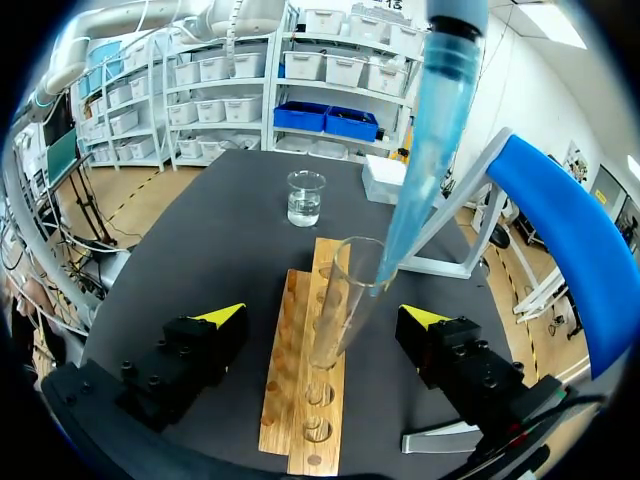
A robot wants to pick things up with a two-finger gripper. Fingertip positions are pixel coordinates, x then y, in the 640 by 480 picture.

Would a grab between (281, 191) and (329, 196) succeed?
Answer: Yes

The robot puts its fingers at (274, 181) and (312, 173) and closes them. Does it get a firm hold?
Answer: No

